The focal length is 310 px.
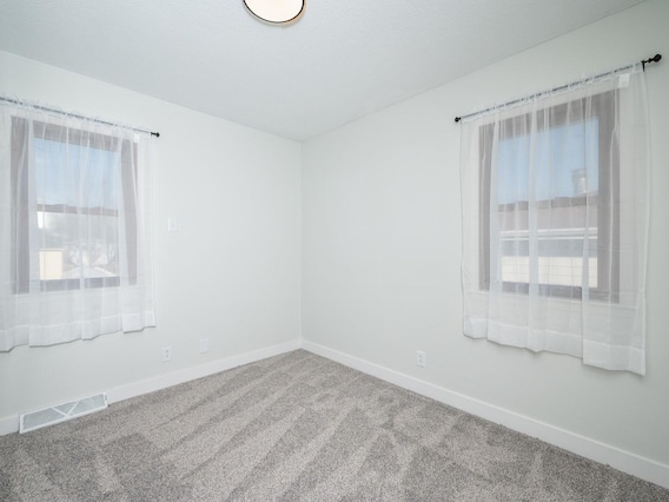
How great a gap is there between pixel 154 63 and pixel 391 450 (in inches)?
122

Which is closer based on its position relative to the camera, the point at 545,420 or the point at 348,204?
the point at 545,420

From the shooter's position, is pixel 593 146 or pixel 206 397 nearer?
pixel 593 146

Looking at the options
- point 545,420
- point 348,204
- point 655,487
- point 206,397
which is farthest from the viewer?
point 348,204

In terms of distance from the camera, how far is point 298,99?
2.76 metres

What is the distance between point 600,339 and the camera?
1861mm

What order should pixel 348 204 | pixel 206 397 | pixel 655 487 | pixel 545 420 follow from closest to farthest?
pixel 655 487, pixel 545 420, pixel 206 397, pixel 348 204

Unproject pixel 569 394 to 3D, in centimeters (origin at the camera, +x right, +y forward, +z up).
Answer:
(148, 199, -90)

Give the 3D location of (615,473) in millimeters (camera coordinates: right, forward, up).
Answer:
(1583, 1792, -1255)

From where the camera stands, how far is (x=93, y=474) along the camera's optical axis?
165cm

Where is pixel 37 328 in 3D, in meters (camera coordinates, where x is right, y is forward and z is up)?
(-2.12, 2.09, -0.55)

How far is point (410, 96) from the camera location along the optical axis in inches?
108

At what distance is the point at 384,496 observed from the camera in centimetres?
157

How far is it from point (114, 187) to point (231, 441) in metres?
2.14

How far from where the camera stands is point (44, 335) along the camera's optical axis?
212 cm

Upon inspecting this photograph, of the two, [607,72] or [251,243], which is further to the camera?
[251,243]

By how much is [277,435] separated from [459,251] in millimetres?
1904

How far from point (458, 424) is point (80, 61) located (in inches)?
149

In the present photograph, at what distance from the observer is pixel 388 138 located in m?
2.95

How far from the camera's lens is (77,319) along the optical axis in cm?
227

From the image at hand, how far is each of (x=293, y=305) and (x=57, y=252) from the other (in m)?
2.35

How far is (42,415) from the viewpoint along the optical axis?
6.94 feet

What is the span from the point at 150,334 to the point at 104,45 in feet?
7.30
